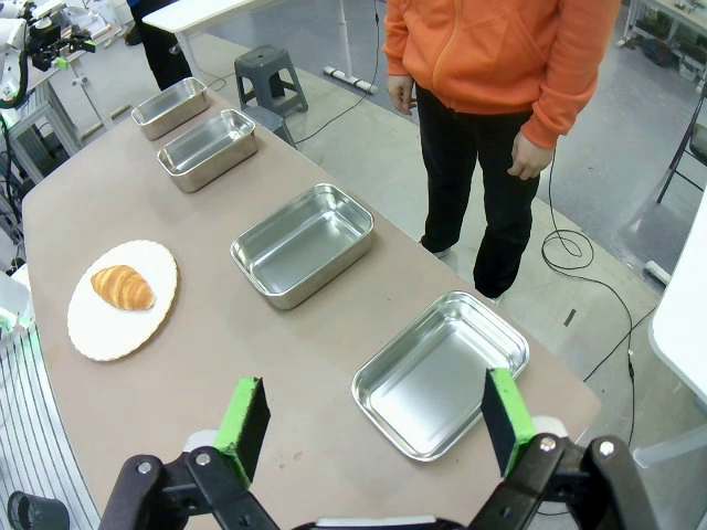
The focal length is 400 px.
Along the optical axis, the spot at pixel 626,402 is offset behind the spot at pixel 241,166 by 0.430 meters.
The spot at pixel 65,242 sits 0.673 meters from the camera.
The spot at pixel 626,380 sits 1.193 meters from the camera.
